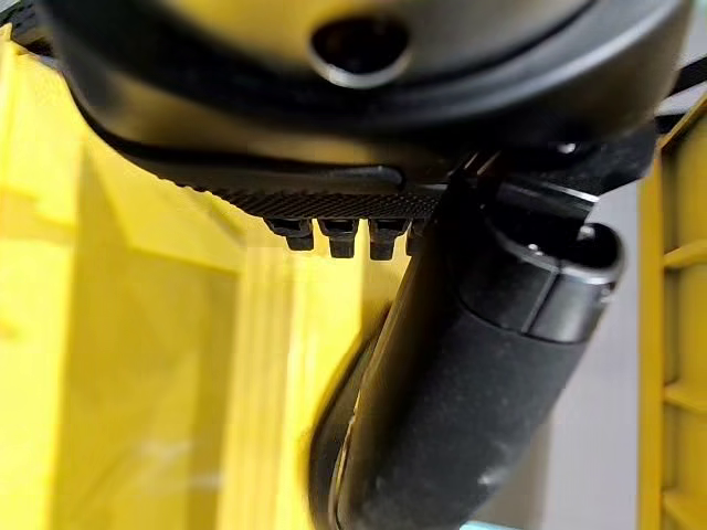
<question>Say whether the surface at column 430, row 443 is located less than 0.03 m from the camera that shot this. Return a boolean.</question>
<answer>false</answer>
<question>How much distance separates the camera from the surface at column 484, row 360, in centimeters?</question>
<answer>5.8</answer>
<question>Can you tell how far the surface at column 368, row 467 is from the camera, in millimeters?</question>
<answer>76</answer>
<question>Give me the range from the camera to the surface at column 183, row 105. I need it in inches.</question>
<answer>1.8</answer>
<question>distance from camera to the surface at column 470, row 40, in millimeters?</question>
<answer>39</answer>
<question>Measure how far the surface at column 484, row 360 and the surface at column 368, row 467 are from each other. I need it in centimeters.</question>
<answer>3.9</answer>
